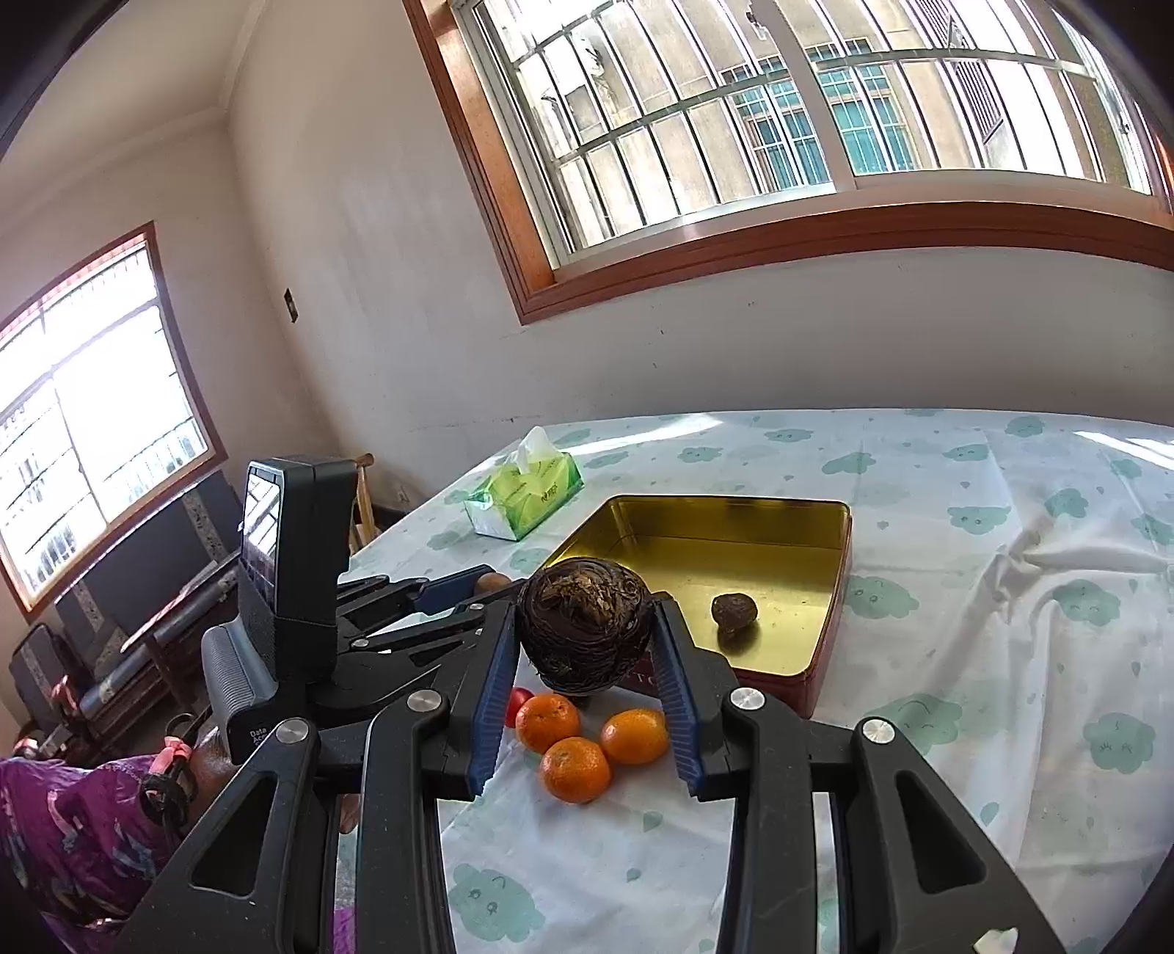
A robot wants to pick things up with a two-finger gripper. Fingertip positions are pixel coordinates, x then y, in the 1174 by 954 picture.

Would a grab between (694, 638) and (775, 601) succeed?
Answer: Yes

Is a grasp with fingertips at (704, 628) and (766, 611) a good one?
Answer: Yes

